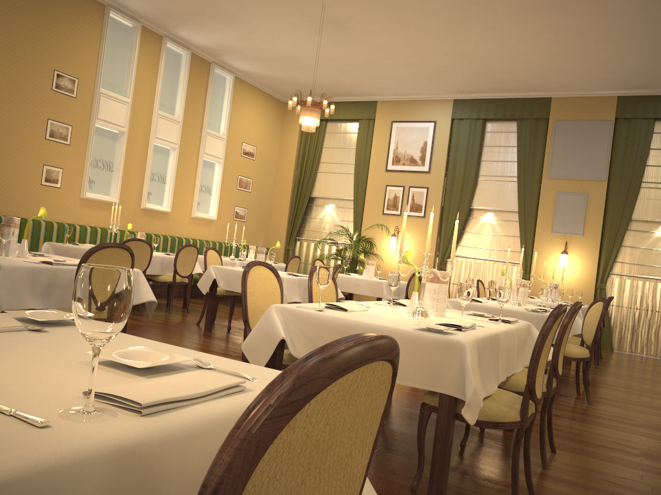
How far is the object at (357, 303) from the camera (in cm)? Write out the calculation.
Edge pixels: (342, 302), (369, 305)
Real span ≈ 16.2 cm
Span in the image = √((369 − 342)² + (305 − 302)²) = 27 px
Focal length ≈ 570 px
Distance from the camera = focal length × real span ÷ span in the image = 570 × 16.2 ÷ 27 = 342.0 cm
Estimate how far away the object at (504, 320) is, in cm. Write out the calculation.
Edge pixels: (488, 320), (517, 321)
Real span ≈ 19.1 cm
Span in the image = √((517 − 488)² + (321 − 320)²) = 29 px
Distance from the camera = focal length × real span ÷ span in the image = 570 × 19.1 ÷ 29 = 375.4 cm
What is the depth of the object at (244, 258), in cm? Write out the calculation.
Edge pixels: (244, 248), (242, 267)
Real span ≈ 22.3 cm
Span in the image = √((244 − 242)² + (267 − 248)²) = 19 px
Distance from the camera = focal length × real span ÷ span in the image = 570 × 22.3 ÷ 19 = 669.0 cm
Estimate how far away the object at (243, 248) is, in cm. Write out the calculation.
Edge pixels: (243, 239), (242, 260)
Real span ≈ 37.2 cm
Span in the image = √((243 − 242)² + (260 − 239)²) = 21 px
Distance from the camera = focal length × real span ÷ span in the image = 570 × 37.2 ÷ 21 = 1009.7 cm
